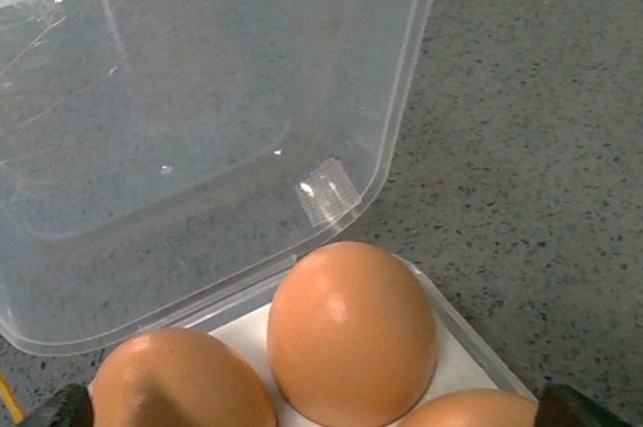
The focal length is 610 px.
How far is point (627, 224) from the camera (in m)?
0.206
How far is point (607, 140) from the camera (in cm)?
23.3
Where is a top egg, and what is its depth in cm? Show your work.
Position in the image: (352, 323)
Opposite edges: (267, 336), (434, 336)
Size in pixels = 434 − 267 = 167 px
Actual size ≈ 3.9 cm
Distance = focal length × actual size / size in pixels = 610 × 3.9 / 167 = 14.2 cm
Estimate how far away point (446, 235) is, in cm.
21.3
